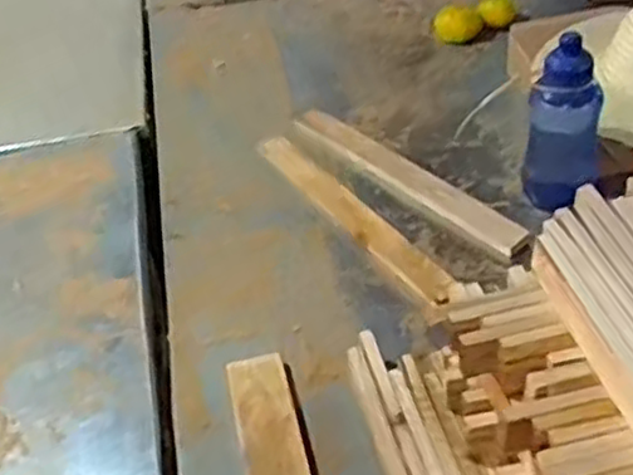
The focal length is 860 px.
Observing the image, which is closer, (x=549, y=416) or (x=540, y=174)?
(x=549, y=416)

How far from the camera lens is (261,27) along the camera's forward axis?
1811 mm

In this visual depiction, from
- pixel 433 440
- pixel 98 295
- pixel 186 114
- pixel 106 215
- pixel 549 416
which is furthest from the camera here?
pixel 186 114

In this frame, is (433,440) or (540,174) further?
(540,174)

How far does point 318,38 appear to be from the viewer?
174.2 cm

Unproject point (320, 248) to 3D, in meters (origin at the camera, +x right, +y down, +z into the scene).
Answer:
(0.007, 0.015, 1.239)

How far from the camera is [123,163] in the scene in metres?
1.380

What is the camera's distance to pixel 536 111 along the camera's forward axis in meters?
1.182

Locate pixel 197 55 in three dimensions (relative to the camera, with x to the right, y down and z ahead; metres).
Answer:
(-0.238, -0.365, 1.741)

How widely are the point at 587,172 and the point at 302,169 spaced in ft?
1.425

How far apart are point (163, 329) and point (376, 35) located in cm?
82.9

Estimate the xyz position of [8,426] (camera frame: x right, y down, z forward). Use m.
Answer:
(-0.360, 0.221, 1.011)

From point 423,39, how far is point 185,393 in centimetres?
95.5

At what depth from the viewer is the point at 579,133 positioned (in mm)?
1152

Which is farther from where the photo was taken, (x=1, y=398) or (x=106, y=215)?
(x=106, y=215)

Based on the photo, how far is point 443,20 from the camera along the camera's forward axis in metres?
1.692

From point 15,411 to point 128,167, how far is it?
47.1 cm

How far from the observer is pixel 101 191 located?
1.340 metres

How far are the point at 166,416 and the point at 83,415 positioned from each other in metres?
0.096

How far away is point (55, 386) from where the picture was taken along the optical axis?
1.049m

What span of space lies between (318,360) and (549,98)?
1.554 ft

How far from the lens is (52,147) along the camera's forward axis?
1470mm

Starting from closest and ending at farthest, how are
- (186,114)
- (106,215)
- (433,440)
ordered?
(433,440) → (106,215) → (186,114)
